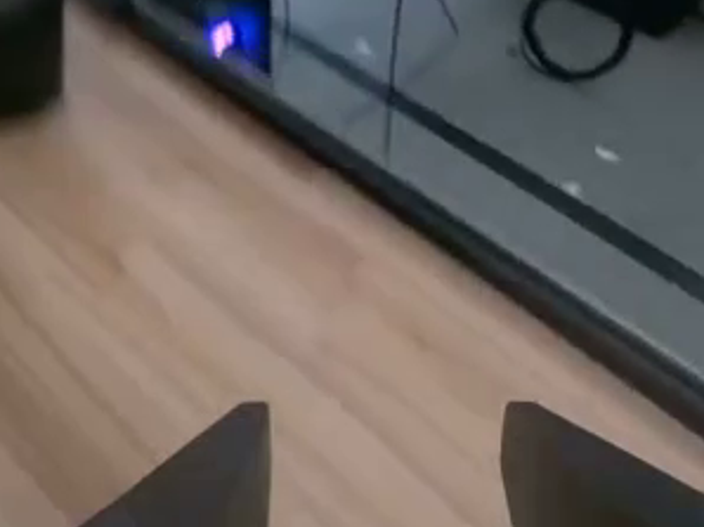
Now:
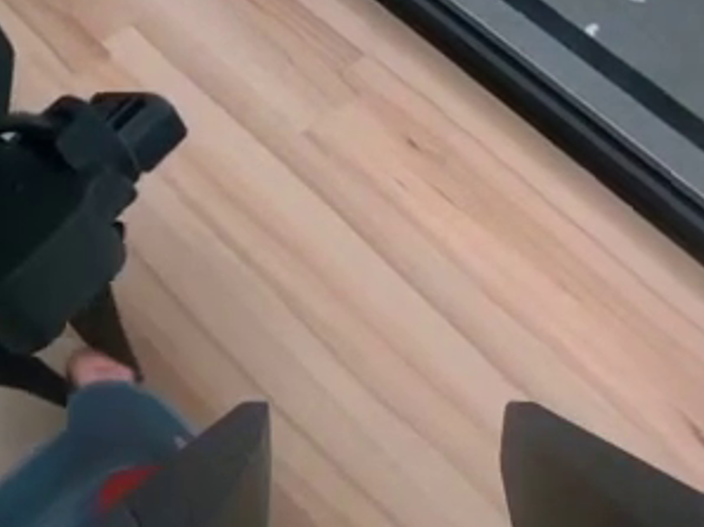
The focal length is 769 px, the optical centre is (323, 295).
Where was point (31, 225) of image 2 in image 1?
moved
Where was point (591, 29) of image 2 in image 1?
[573, 189]
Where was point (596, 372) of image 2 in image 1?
out of view
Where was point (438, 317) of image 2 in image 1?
[456, 513]
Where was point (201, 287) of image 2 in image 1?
hidden
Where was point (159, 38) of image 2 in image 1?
[173, 253]
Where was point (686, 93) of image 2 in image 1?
[669, 243]
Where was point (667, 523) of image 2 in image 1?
on the gripper
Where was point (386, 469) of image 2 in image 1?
out of view
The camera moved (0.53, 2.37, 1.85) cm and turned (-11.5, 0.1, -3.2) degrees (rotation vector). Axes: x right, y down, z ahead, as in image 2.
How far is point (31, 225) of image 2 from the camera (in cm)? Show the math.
Match in image 1: it moved, so can't triangulate
Depth by eye ≈ 21.7 cm
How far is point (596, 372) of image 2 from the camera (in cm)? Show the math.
Match in image 1: out of view, so can't triangulate
Depth by eye ≈ 37.7 cm
